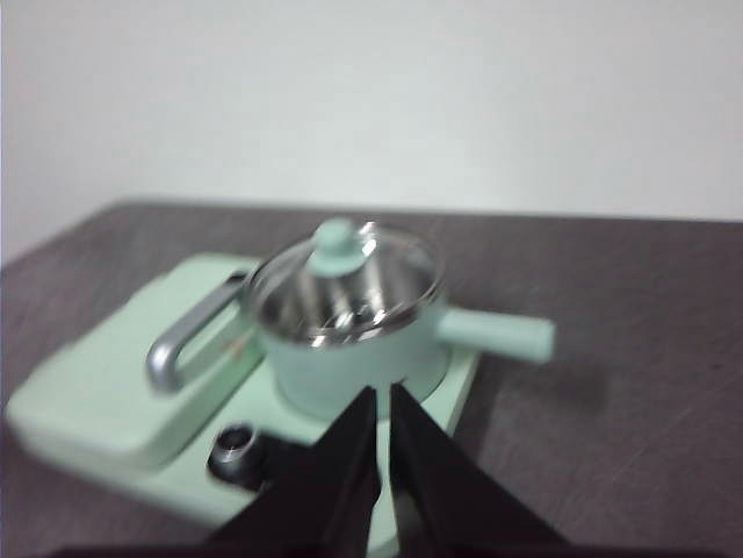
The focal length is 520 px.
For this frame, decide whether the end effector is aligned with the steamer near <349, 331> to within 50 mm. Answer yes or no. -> No
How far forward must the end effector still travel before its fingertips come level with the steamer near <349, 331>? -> 211 mm
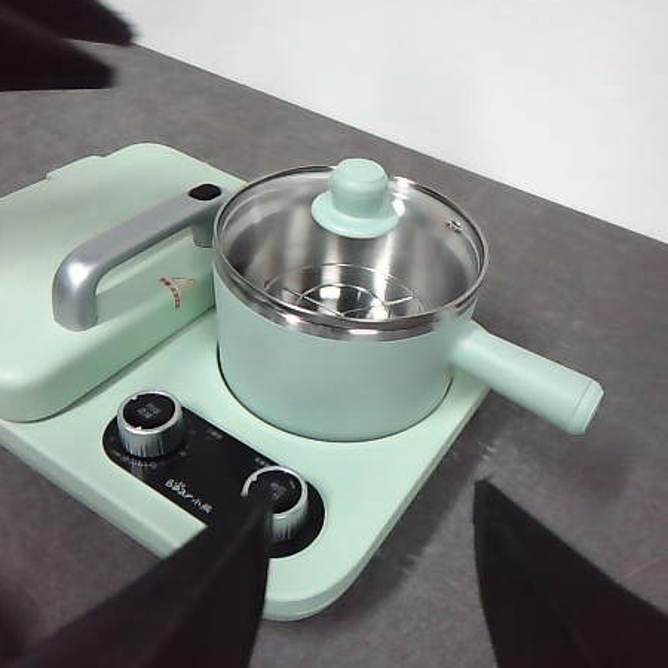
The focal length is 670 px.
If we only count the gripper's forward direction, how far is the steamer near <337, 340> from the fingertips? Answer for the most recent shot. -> 208 mm
